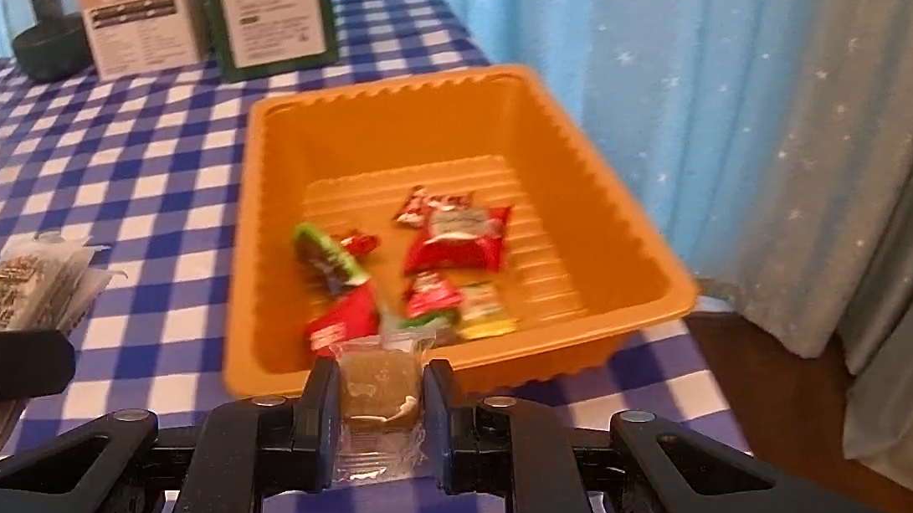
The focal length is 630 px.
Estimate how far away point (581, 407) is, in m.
0.296
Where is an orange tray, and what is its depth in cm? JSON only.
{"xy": [589, 274], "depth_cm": 34.6}
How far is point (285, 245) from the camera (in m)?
0.369
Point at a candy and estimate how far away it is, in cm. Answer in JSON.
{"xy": [459, 236], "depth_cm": 36.6}
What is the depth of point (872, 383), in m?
0.936
